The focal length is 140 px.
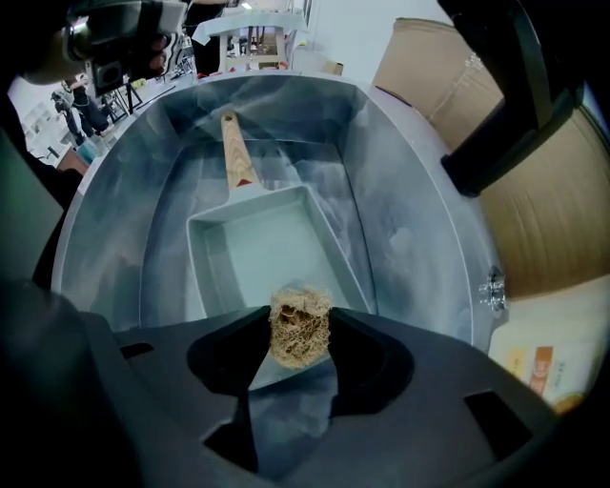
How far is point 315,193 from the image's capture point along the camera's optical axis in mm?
228

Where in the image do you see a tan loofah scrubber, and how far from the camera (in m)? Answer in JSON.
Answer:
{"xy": [301, 313], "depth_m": 0.088}

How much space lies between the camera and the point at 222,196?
0.649 feet

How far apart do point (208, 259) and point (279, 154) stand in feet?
0.71

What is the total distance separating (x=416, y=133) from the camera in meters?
0.12

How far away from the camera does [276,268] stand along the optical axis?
0.17 meters

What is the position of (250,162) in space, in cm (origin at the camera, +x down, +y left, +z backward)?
(-10.1, 6.9, -16.9)

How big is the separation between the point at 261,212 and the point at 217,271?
9.7cm

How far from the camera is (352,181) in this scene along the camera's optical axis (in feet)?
0.77

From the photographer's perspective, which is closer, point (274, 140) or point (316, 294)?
point (316, 294)

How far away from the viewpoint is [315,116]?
21.6cm

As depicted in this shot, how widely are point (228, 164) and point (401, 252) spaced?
9.03 inches

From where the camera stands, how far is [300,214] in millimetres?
205

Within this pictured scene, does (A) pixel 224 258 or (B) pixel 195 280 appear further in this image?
(A) pixel 224 258

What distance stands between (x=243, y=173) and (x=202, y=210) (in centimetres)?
8.6

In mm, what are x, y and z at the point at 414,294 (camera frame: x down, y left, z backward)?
(52, -105, -111)

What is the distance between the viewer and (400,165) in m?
0.12

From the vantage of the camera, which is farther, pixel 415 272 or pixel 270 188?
pixel 270 188
